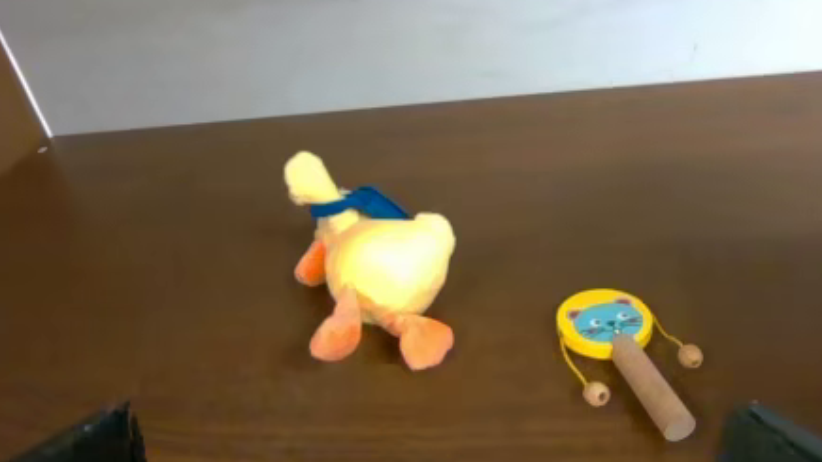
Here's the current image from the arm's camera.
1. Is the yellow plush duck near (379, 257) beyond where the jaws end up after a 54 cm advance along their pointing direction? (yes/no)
no
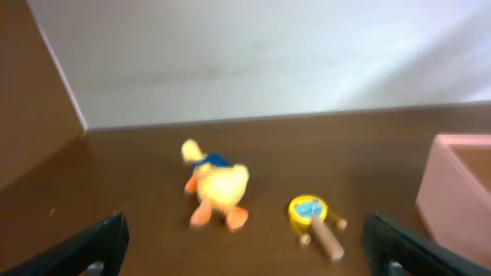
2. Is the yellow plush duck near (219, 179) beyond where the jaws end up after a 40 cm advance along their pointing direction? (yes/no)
no
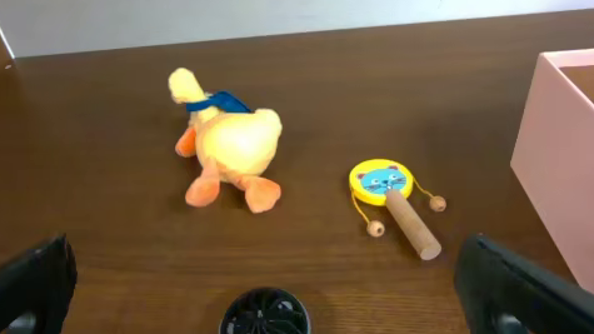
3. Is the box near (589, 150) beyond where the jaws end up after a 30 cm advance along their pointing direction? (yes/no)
no
